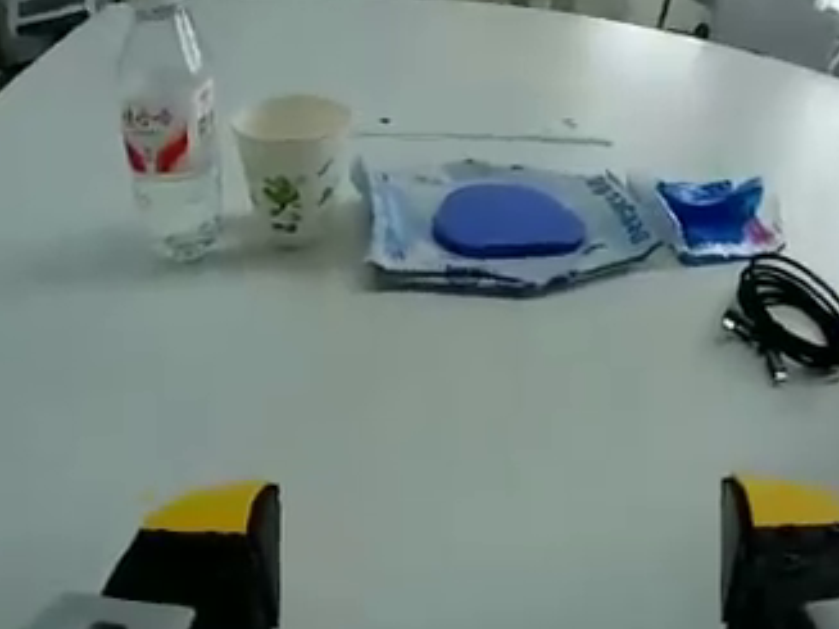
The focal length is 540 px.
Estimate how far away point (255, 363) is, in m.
0.258
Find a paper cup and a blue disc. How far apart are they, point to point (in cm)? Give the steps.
Paper cup: at (296, 124), depth: about 32.8 cm
Blue disc: at (491, 216), depth: about 37.8 cm
Gap in the image plane: about 13.9 cm
Depth gap = 37.8 - 32.8 = 5.0 cm
Total distance = sqrt(gap in the image plane^2 + depth gap^2) = sqrt(13.9^2 + 5.0^2) = 14.8 cm
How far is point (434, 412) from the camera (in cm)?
25.8
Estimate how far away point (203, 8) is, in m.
0.756
